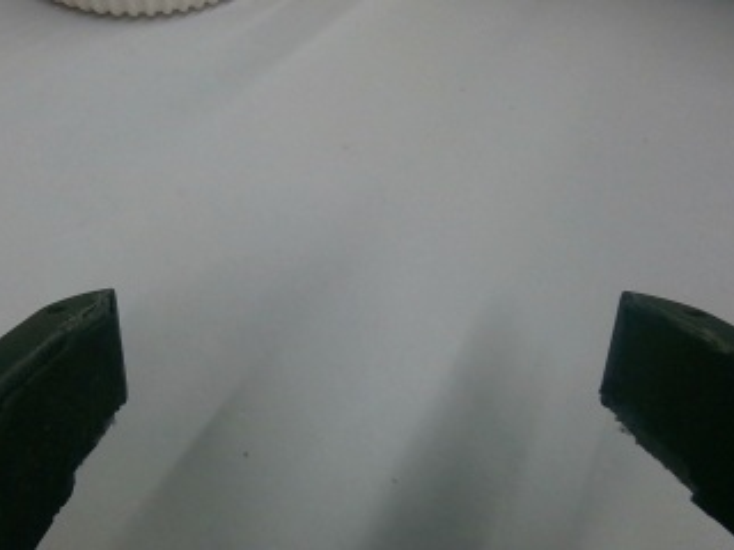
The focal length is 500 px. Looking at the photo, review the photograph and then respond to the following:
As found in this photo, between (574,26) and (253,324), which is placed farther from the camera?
(574,26)

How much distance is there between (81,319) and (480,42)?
21.8cm

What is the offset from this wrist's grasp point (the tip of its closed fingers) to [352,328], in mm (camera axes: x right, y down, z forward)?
(-3, 8, 28)

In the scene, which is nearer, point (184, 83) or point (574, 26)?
point (184, 83)

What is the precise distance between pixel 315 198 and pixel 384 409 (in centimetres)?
7.4

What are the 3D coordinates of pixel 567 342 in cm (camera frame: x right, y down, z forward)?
(5.7, 1.9, 14.9)

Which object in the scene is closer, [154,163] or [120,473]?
[120,473]

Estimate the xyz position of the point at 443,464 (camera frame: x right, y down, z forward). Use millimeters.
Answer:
(19, 47, 124)

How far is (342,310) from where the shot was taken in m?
0.144

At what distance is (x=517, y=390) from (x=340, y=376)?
0.048m

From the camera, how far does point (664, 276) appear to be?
0.169m

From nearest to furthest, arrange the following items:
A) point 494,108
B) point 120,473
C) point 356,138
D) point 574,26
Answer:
point 120,473 → point 356,138 → point 494,108 → point 574,26

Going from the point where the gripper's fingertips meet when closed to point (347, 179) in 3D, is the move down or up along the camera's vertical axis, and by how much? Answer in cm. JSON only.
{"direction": "up", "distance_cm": 4.1}

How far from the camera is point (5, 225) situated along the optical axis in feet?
0.469

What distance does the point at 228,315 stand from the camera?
0.138m

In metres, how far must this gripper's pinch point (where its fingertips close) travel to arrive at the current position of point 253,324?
0.039

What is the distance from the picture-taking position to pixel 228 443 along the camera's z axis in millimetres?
119

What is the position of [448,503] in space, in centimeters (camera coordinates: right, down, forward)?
(1.9, 5.4, 11.9)

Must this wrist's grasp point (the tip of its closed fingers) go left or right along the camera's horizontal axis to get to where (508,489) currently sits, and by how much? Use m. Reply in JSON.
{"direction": "right", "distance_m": 0.035}

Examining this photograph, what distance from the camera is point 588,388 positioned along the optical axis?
142 millimetres

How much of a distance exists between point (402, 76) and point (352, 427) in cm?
15.0

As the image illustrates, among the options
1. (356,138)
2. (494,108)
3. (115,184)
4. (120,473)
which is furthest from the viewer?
(494,108)

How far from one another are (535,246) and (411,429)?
0.076 meters

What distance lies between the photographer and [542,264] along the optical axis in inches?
6.47

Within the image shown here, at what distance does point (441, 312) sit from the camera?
14.9cm

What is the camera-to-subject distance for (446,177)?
0.592 feet

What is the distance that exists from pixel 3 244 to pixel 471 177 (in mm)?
155
